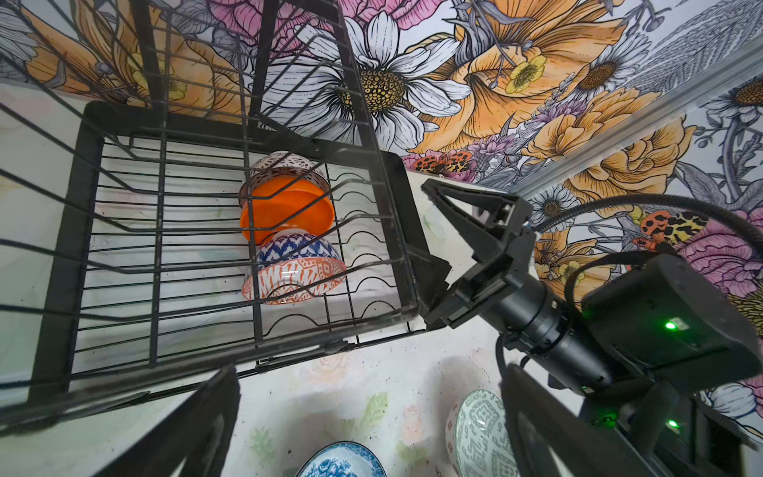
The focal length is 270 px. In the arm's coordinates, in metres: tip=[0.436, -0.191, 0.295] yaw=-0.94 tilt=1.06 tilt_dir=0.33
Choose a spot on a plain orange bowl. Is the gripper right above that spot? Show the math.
Plain orange bowl: pixel (298, 194)
Spot straight below the gripper: (254, 391)
Error right in the image ≈ -0.004 m
Error up in the image ≈ 0.185 m
Image right, in the arm's axes = (cos(yaw), sin(yaw)) = (cos(-0.94), sin(-0.94)) = (0.590, -0.808)
Image up, in the arm's axes = (-sin(yaw), cos(yaw)) = (0.808, 0.590)
Move = error right × image right + error up × image up = -0.004 × (0.590, -0.808) + 0.185 × (0.808, 0.590) = (0.147, 0.112) m
Target = tip + move = (0.436, -0.191) + (0.147, 0.112) = (0.583, -0.079) m
Distance to move = √(0.147² + 0.112²) = 0.185 m
Lined up (within 0.02 m)? 0.185 ≥ 0.02, so no
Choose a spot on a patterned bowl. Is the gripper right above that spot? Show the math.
Patterned bowl: pixel (314, 264)
Spot straight below the gripper: (254, 391)
Error right in the image ≈ 0.024 m
Error up in the image ≈ 0.110 m
Image right, in the arm's axes = (cos(yaw), sin(yaw)) = (cos(-0.94), sin(-0.94)) = (0.590, -0.808)
Image up, in the arm's axes = (-sin(yaw), cos(yaw)) = (0.808, 0.590)
Move = error right × image right + error up × image up = 0.024 × (0.590, -0.808) + 0.110 × (0.808, 0.590) = (0.103, 0.046) m
Target = tip + move = (0.436, -0.191) + (0.103, 0.046) = (0.539, -0.145) m
Distance to move = √(0.103² + 0.046²) = 0.113 m
Lined up (within 0.02 m)? 0.113 ≥ 0.02, so no
